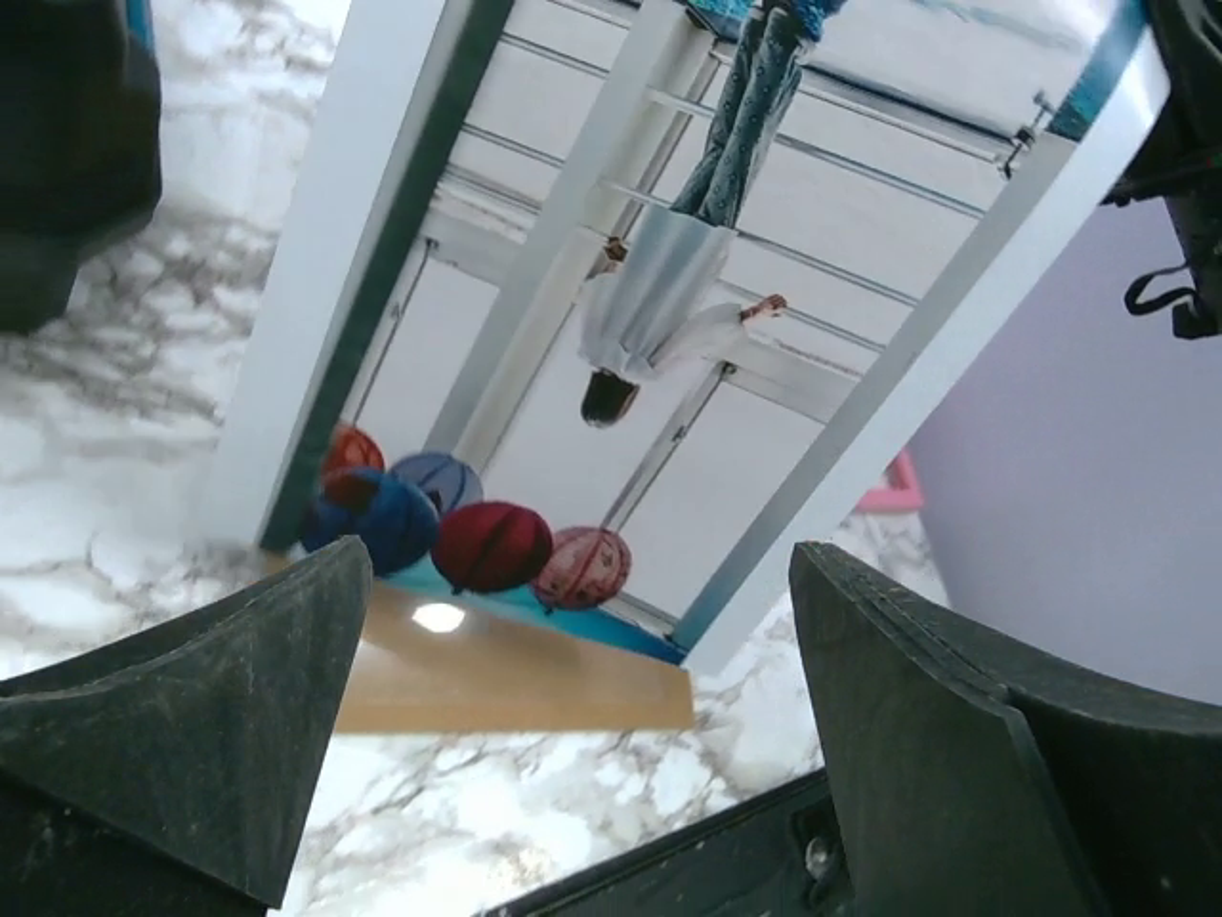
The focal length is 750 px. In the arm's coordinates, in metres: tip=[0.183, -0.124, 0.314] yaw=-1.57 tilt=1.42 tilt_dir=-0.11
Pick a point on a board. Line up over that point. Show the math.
Board: at (518, 669)
Spot straight below the gripper: (222, 747)
Error right in the image ≈ 0.160 m
Error up in the image ≈ 0.062 m
Image right, in the arm's axes = (cos(yaw), sin(yaw)) = (cos(-1.57), sin(-1.57)) = (0.001, -1.000)
Image up, in the arm's axes = (-sin(yaw), cos(yaw)) = (1.000, 0.001)
Move = error right × image right + error up × image up = 0.160 × (0.001, -1.000) + 0.062 × (1.000, 0.001) = (0.062, -0.160) m
Target = tip + move = (0.183, -0.124) + (0.062, -0.160) = (0.245, -0.284) m
Length of the move = √(0.062² + (-0.160)²) = 0.172 m
Lined up before the move (within 0.02 m)? 0.172 ≥ 0.02, so no
